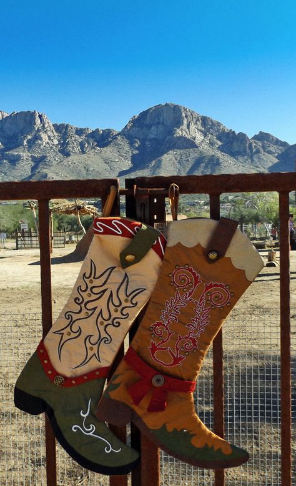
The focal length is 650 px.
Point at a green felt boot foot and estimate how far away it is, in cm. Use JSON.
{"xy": [74, 419], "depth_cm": 120.1}
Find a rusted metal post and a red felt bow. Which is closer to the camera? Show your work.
Rusted metal post: at (284, 345), depth ≈ 131.0 cm
Red felt bow: at (153, 383), depth ≈ 119.0 cm
Comparison: 119.0 < 131.0
Answer: red felt bow
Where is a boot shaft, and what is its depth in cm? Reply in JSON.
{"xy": [194, 293], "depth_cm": 118.8}
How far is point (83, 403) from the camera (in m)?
1.20
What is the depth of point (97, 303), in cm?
120.6
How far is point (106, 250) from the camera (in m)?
1.21
